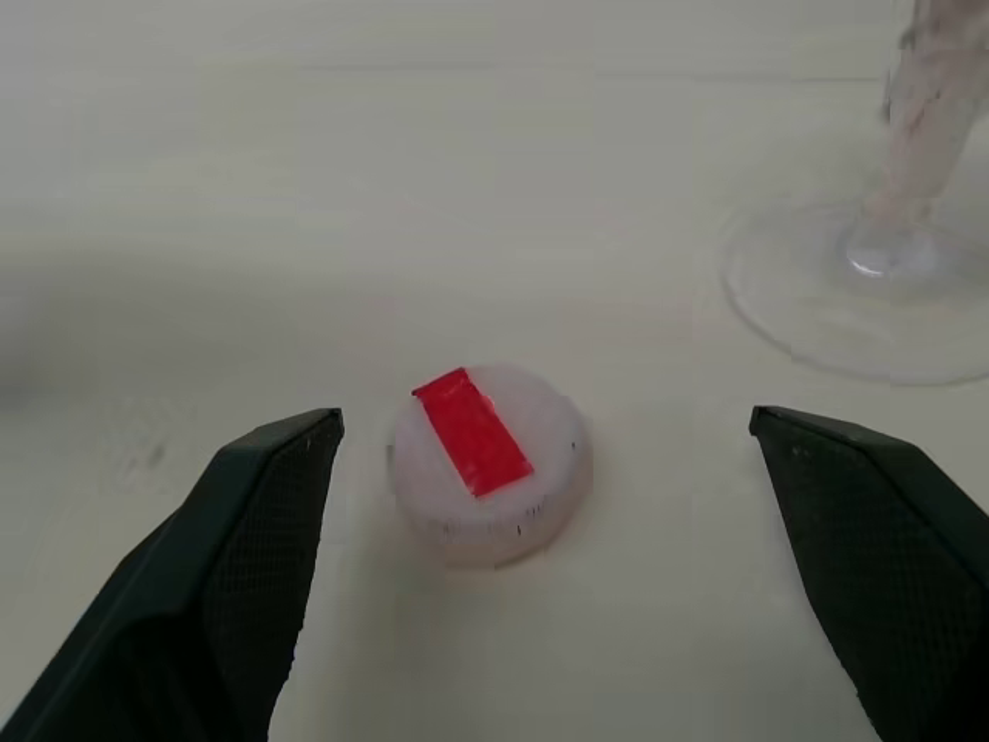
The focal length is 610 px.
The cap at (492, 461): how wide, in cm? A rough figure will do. 4
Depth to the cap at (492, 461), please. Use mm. 108
